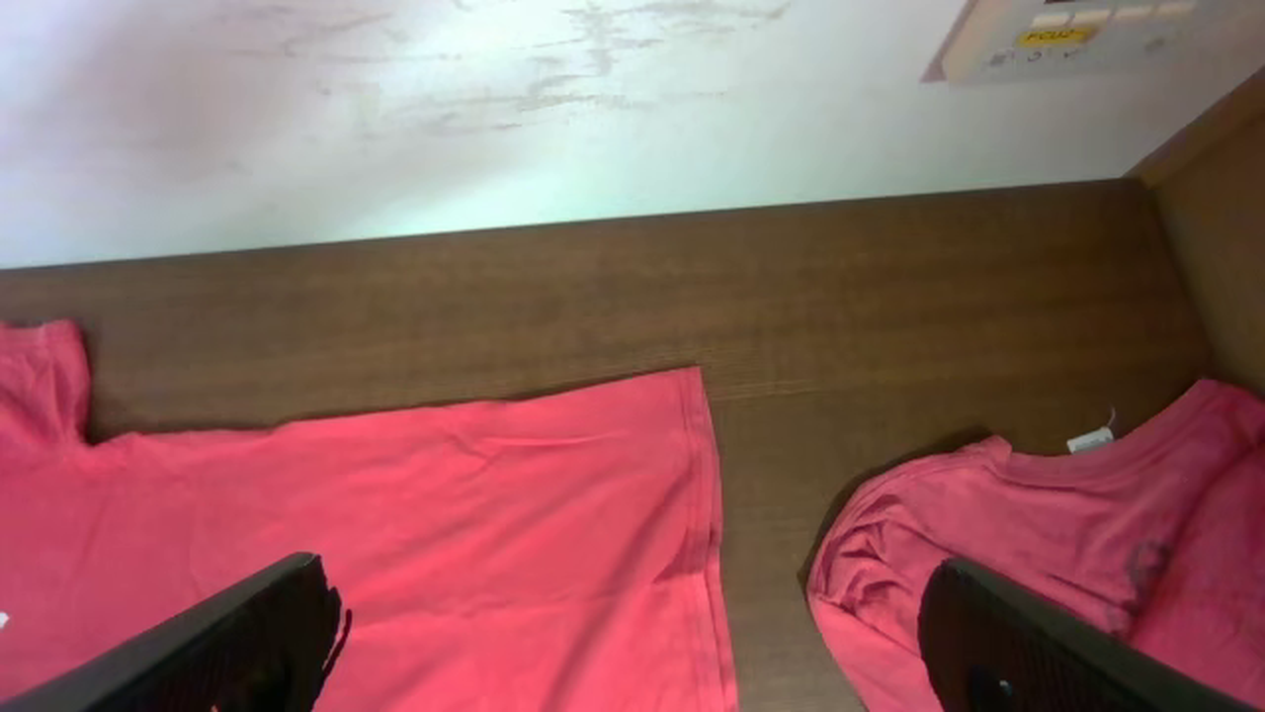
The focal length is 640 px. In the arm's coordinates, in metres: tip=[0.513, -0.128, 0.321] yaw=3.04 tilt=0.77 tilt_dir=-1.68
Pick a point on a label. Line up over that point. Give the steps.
Label: at (1074, 36)
Where the gripper would land: (621, 584)
Offset right in the image ≈ 0.232 m
Offset up in the image ≈ 0.270 m
Image right, in the arm's axes = (cos(yaw), sin(yaw)) = (cos(3.04), sin(3.04)) = (-0.995, 0.101)
Image up, in the arm's axes = (-sin(yaw), cos(yaw)) = (-0.101, -0.995)
Move = offset right × image right + offset up × image up = 0.232 × (-0.995, 0.101) + 0.270 × (-0.101, -0.995) = (-0.258, -0.245) m
New position = tip + move = (0.513, -0.128) + (-0.258, -0.245) = (0.255, -0.373) m
Distance to move = √((-0.258)² + (-0.245)²) = 0.356 m
Lined up to begin with (within 0.02 m)? 0.356 ≥ 0.02, so no
